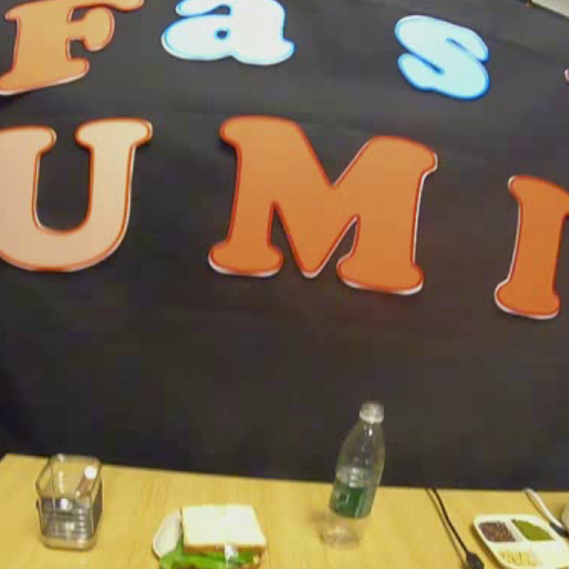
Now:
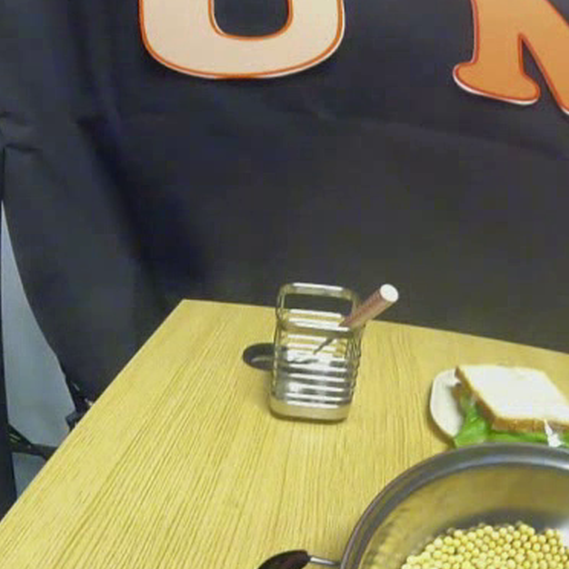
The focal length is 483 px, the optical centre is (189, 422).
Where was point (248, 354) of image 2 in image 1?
[38, 500]
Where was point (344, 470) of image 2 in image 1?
out of view
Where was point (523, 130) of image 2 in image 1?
[266, 298]
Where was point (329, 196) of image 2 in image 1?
[114, 368]
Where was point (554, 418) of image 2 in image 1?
[240, 543]
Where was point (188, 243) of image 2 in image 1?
[16, 403]
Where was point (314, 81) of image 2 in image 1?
[103, 272]
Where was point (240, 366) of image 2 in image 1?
[31, 509]
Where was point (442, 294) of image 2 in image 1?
[210, 440]
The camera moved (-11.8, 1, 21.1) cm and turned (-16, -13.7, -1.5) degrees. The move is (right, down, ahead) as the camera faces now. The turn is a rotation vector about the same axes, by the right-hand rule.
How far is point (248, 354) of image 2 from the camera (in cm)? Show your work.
Match in image 1: (38, 500)
Lens distortion: too large to triangulate
Depth ≈ 49.1 cm
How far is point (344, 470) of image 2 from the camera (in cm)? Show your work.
Match in image 1: out of view, so can't triangulate
Depth ≈ 34.7 cm
